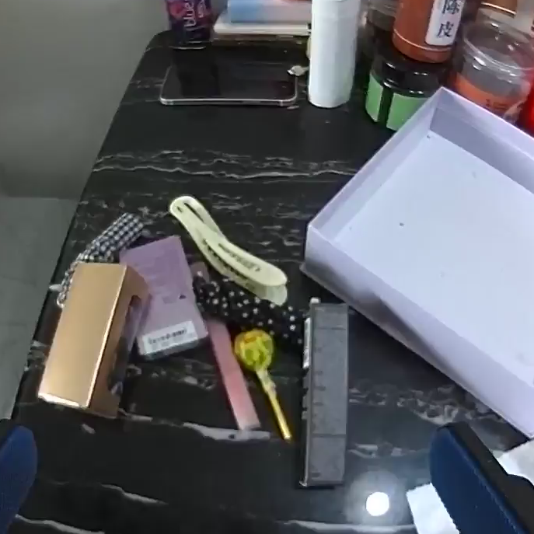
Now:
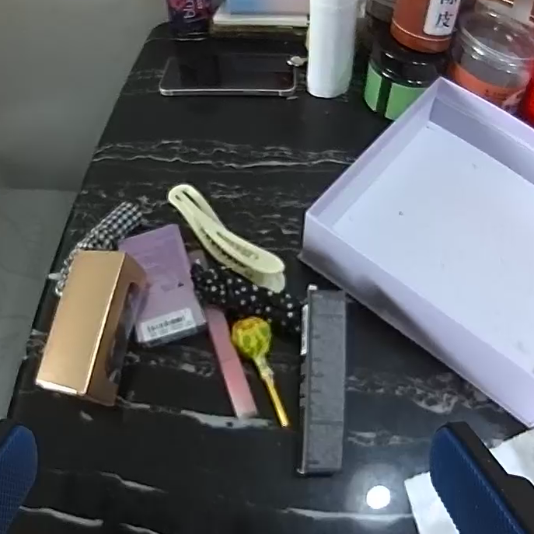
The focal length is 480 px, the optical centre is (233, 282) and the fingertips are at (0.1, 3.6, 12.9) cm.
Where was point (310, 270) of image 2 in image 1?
[312, 282]
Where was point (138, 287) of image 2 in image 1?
[140, 300]
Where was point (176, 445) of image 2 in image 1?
[177, 456]
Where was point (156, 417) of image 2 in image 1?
[158, 429]
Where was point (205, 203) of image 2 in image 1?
[207, 214]
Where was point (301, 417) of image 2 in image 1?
[303, 429]
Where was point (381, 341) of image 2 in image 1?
[383, 353]
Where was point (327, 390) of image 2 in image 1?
[329, 403]
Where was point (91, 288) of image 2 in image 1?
[93, 301]
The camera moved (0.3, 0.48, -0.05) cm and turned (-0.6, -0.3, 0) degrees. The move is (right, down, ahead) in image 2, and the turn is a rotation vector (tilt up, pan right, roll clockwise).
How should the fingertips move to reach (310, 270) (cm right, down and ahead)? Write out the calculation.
Same point in image 1: (312, 282)
Lens distortion: small
Without the rotation = (312, 282) rotated by (0.6, 0.3, 0) degrees = (315, 277)
Disparity in y = 277 - 270 = 7 px, too small to triangulate
Depth ≈ 36.5 cm
Right of the camera = (x - centre x) * depth / focal length = (310 - 233) * 36.5 / 480 = 5.9 cm
Down from the camera = (y - centre y) * depth / focal length = (270 - 282) * 36.5 / 480 = -0.9 cm
From the fingertips = (right, down, depth) - fingertips = (5.9, -0.9, 36.5) - (0.1, 3.6, 12.9) = (5.8, -4.5, 23.6) cm
Is that point where the fingertips would close? no
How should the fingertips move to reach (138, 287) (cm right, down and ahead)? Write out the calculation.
Same point in image 1: (140, 300)
Lens distortion: small
Without the rotation = (140, 300) rotated by (0.6, 0.3, 0) degrees = (143, 295)
Disparity in y = 295 - 287 = 8 px, too small to triangulate
Depth ≈ 33.4 cm
Right of the camera = (x - centre x) * depth / focal length = (138 - 233) * 33.4 / 480 = -6.6 cm
Down from the camera = (y - centre y) * depth / focal length = (287 - 282) * 33.4 / 480 = 0.3 cm
From the fingertips = (right, down, depth) - fingertips = (-6.6, 0.3, 33.4) - (0.1, 3.6, 12.9) = (-6.7, -3.3, 20.5) cm
Is that point where the fingertips would close? no
